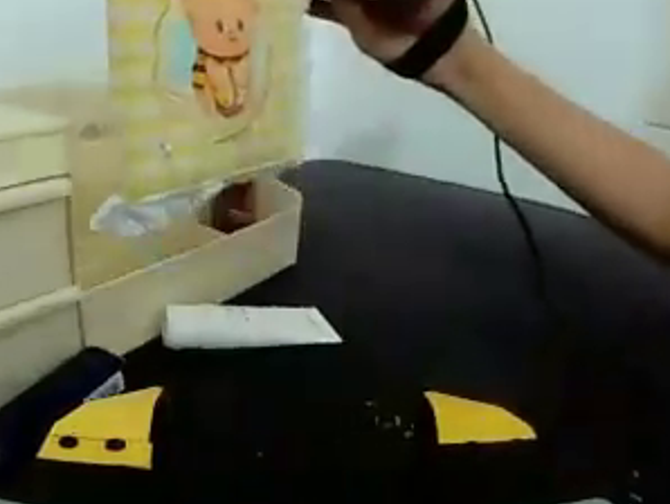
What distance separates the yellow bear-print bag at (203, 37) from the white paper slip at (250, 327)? 17.8 centimetres
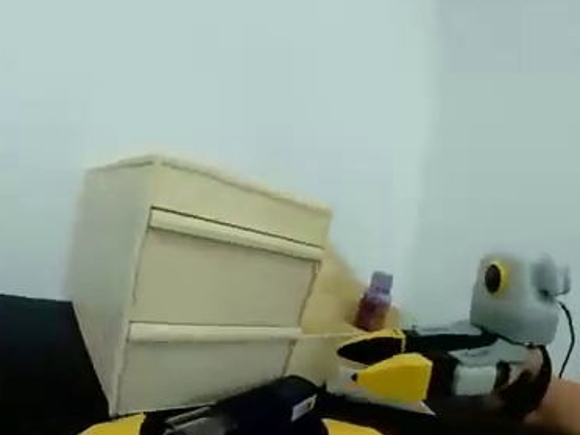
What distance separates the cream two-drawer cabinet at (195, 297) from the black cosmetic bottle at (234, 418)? 7.0 centimetres
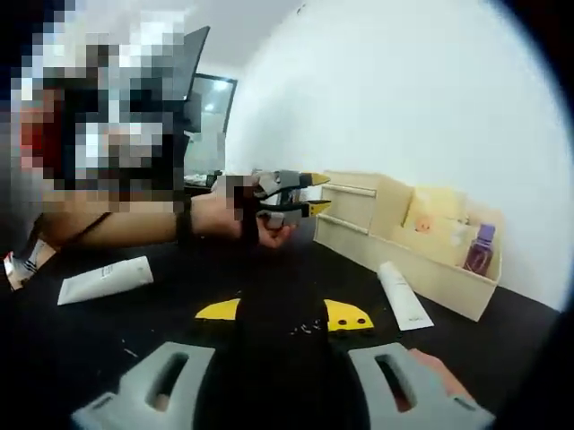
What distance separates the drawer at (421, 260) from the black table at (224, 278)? 24.4 centimetres
